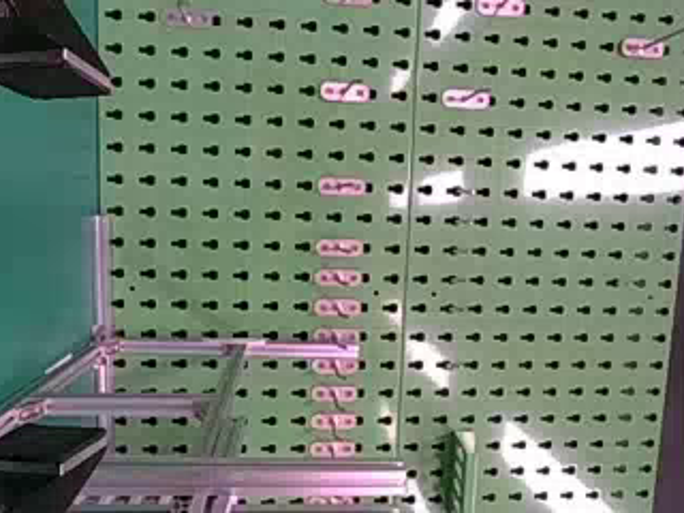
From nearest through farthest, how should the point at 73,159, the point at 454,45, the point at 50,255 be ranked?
the point at 50,255 < the point at 73,159 < the point at 454,45

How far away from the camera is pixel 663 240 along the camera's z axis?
823mm

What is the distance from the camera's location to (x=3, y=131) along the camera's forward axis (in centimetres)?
47.5

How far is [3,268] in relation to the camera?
48.2 cm

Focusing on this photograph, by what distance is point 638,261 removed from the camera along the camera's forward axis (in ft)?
2.69

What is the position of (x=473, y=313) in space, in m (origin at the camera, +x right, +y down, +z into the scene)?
(0.225, 0.098, 0.798)

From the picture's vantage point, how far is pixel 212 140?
0.72 metres

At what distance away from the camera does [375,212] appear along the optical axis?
0.76 m

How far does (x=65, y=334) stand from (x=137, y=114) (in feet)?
1.13

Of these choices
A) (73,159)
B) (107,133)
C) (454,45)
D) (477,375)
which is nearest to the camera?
(73,159)

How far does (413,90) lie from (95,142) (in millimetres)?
506

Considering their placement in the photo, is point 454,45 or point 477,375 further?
point 477,375

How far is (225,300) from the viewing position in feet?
2.46

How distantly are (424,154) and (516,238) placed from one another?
21.3 cm

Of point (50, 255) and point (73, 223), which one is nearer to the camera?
point (50, 255)

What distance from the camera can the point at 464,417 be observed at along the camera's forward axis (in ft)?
2.67

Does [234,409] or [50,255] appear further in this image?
[234,409]

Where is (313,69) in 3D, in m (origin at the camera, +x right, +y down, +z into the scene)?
(-0.046, -0.296, 0.729)

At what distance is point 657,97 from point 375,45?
49.1 centimetres

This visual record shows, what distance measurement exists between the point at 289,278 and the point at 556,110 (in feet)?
1.73

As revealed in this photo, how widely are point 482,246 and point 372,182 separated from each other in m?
0.22

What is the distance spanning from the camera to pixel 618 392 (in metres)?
0.84

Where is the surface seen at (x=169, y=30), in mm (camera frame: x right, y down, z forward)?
(-265, -347, 700)
